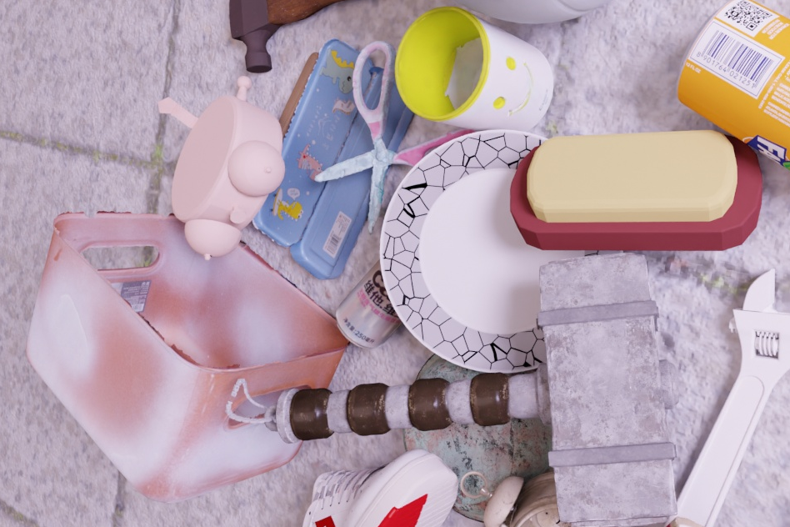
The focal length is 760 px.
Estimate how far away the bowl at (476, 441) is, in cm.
63.7
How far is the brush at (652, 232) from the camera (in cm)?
53.1
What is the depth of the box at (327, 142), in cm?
73.2
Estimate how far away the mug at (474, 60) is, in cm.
59.4
